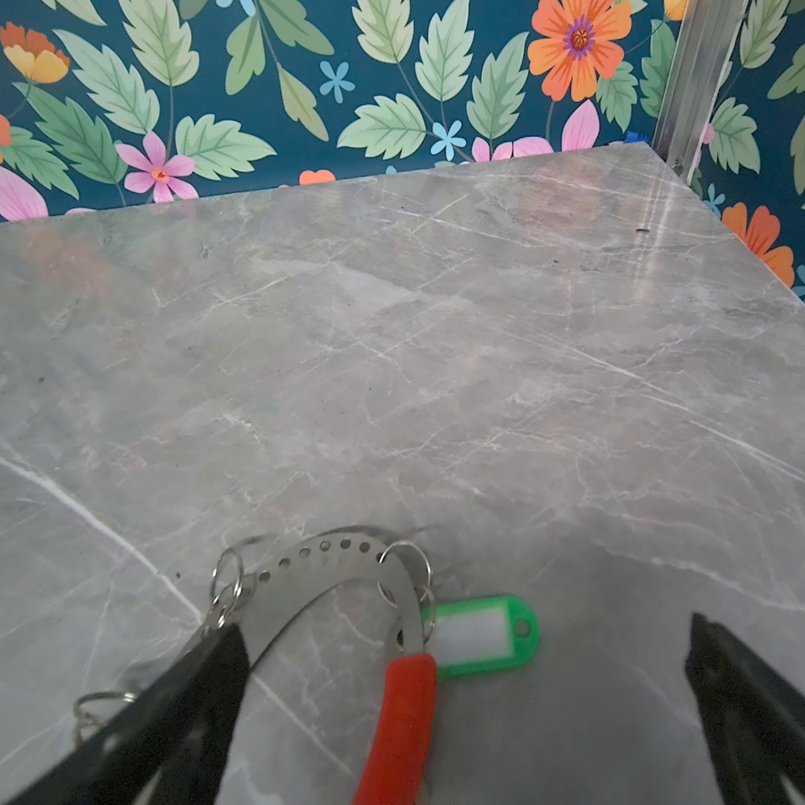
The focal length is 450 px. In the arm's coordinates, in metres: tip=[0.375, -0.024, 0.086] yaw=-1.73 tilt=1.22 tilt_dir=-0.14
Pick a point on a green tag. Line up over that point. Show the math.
Green tag: at (483, 638)
Where the gripper would land: (475, 716)
Offset right in the image: about 0.004 m
Offset up in the image: about 0.022 m
Image right, in the arm's axes = (cos(yaw), sin(yaw)) = (cos(-1.73), sin(-1.73)) = (-0.159, -0.987)
Image up, in the arm's axes = (-sin(yaw), cos(yaw)) = (0.987, -0.159)
Move = offset right * image right + offset up * image up = 0.004 * (-0.159, -0.987) + 0.022 * (0.987, -0.159) = (0.021, -0.007) m
Target = tip + move = (0.375, -0.024) + (0.021, -0.007) = (0.396, -0.031) m
Length of the move = sqrt(0.021^2 + (-0.007)^2) = 0.022 m
Lined up to begin with (within 0.02 m)? 0.022 >= 0.02, so no
